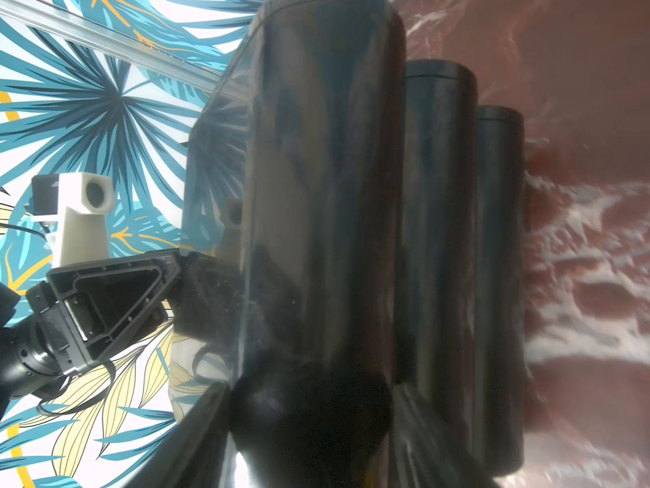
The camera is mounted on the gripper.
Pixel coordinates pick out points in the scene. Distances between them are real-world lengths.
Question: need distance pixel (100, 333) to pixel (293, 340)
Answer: Best guess: 0.164 meters.

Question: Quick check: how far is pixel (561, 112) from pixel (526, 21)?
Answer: approx 0.072 meters

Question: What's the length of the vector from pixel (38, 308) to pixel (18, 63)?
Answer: I'd say 0.537 meters.

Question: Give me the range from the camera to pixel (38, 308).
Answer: Maybe 0.174 meters.

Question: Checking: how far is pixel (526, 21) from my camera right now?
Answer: Depth: 0.201 meters.

